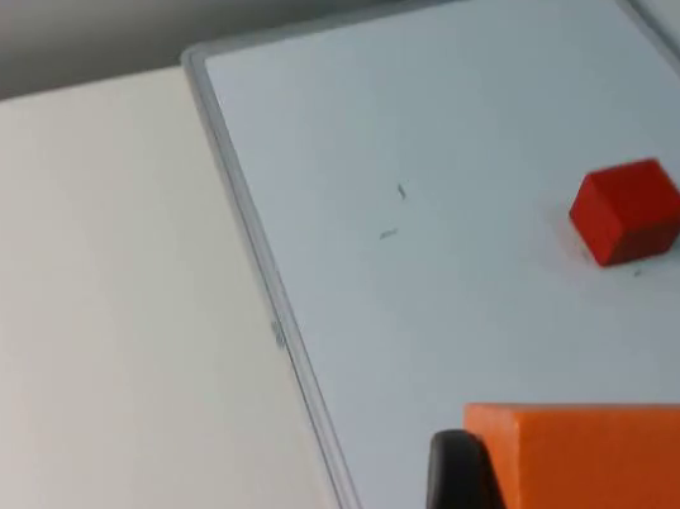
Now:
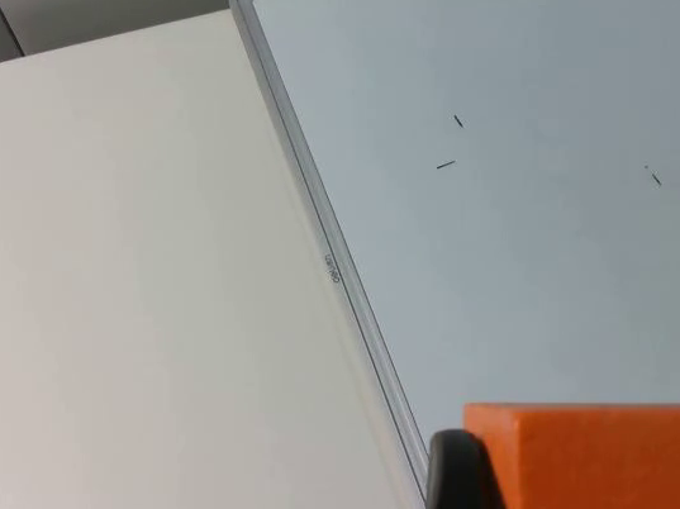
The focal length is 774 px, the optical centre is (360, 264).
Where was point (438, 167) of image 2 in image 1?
[381, 234]
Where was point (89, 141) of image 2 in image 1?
[39, 200]
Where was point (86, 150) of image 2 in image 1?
[37, 209]
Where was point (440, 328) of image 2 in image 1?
[379, 397]
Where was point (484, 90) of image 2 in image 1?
[426, 157]
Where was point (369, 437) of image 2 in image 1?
[309, 506]
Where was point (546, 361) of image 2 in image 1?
hidden
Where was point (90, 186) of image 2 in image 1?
[40, 247]
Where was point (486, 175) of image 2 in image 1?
[426, 243]
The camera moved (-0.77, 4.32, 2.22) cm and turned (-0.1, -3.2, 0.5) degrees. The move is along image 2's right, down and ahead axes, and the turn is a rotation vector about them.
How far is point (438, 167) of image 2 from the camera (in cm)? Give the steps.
In image 1: (381, 234)
Lens distortion: small
With the camera's turn undone = (381, 234) rotated by (0.1, 3.2, -0.5) degrees = (424, 232)
Shift in y = 232 - 167 = 65 px
Pixels from centre = 232 - 264 = -32 px
Depth = (focal length × move down - pixels from centre × move ahead) / shift = (774 × 4.32 - (-32) × 2.22) / 65 = (3343.68 - (-71.04)) / 65 = 3414.72 / 65 = 52.5 cm
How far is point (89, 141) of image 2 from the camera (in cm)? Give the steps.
In image 1: (39, 200)
Lens distortion: small
With the camera's turn undone = (39, 200) rotated by (0.1, 3.2, -0.5) degrees = (88, 203)
Shift in y = 203 - 141 = 62 px
Pixels from centre = 203 - 264 = -61 px
Depth = (focal length × move down - pixels from centre × move ahead) / shift = (774 × 4.32 - (-61) × 2.22) / 62 = (3343.68 - (-135.42)) / 62 = 3479.1 / 62 = 56.1 cm
